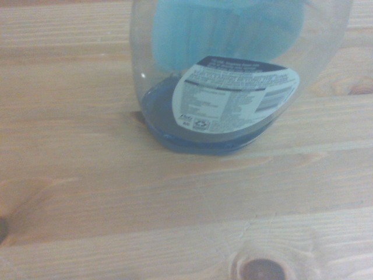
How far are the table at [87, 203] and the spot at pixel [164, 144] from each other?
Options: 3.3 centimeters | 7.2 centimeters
7.2 centimeters
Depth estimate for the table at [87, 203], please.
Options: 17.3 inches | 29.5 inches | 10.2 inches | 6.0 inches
10.2 inches
